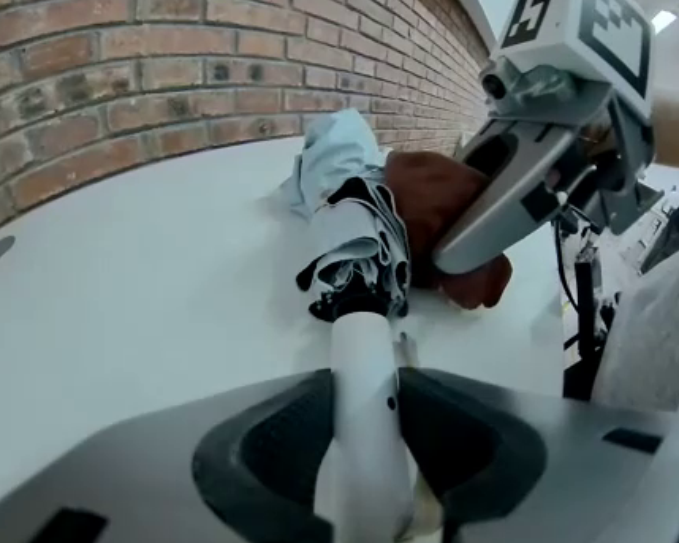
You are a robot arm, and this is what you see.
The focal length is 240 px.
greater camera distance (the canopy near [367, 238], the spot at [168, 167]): the spot at [168, 167]
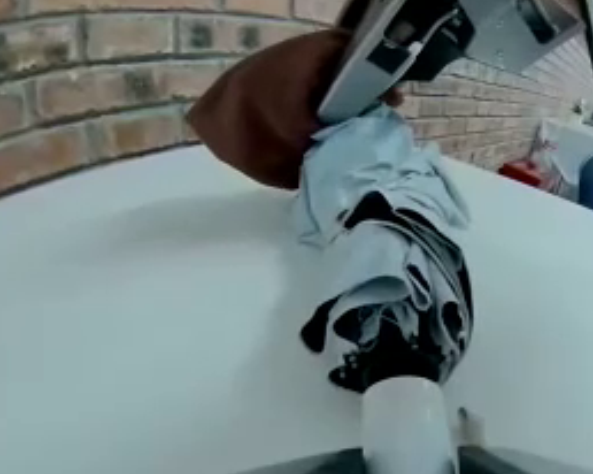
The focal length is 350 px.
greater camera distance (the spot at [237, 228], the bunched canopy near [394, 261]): the spot at [237, 228]
